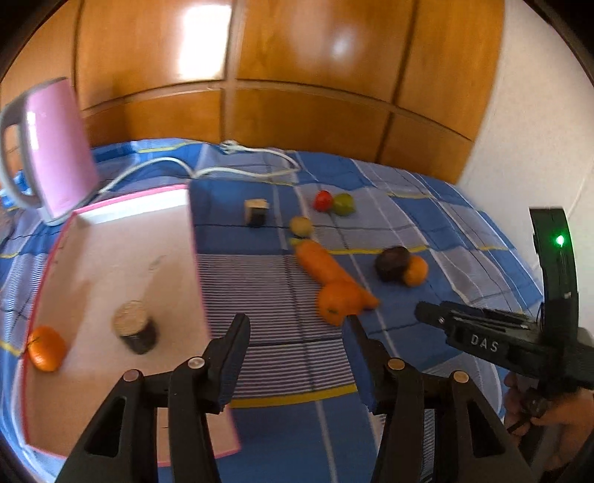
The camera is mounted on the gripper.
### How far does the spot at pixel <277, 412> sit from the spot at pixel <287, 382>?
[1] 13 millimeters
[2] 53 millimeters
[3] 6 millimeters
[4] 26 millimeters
[4]

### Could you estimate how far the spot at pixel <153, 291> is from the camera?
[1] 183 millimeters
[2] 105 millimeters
[1]

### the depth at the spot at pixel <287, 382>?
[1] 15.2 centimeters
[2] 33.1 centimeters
[1]

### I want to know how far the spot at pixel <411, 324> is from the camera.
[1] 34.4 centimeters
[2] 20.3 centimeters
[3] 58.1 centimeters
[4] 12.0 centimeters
[2]

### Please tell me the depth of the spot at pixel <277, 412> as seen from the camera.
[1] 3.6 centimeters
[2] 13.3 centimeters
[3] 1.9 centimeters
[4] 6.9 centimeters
[2]

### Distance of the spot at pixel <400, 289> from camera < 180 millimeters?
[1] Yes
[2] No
[2]

